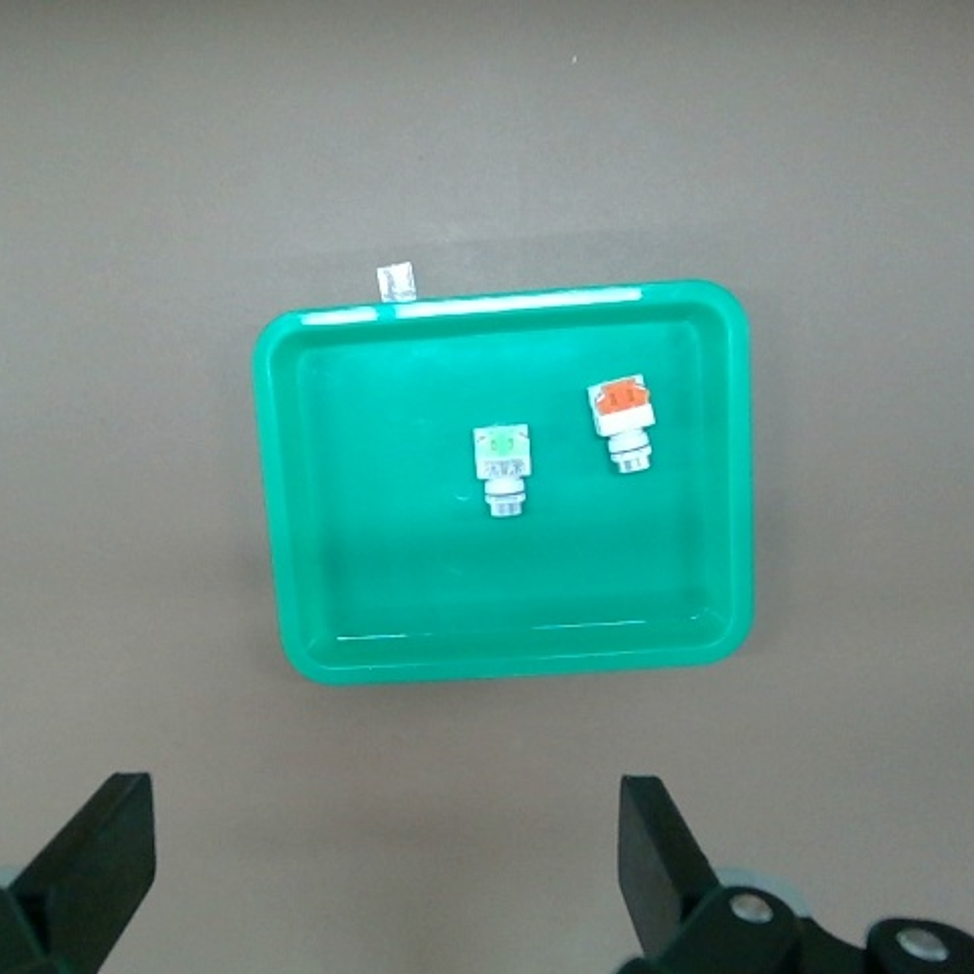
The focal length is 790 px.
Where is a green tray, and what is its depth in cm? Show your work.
Location: (623, 569)
Endpoints: (267, 502), (750, 468)
Apparent size = sqrt((750 - 267)^2 + (502 - 468)^2) = 484 px
Actual size: about 33.2 cm
Depth = focal length * actual size / apparent size = 790 * 33.2 / 484 = 54.2 cm
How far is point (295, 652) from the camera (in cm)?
56.2
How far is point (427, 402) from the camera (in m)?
0.562
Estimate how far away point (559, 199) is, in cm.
53.7
